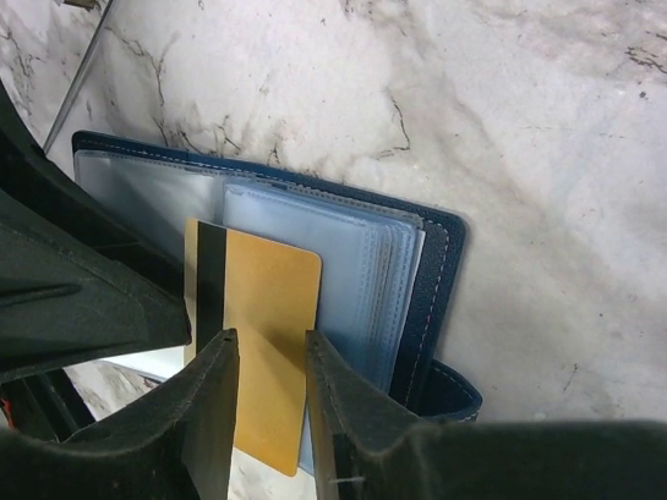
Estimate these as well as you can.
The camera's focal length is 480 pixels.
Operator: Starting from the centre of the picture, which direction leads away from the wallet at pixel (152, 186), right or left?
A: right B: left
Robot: A
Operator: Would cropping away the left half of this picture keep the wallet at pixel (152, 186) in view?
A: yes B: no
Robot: B
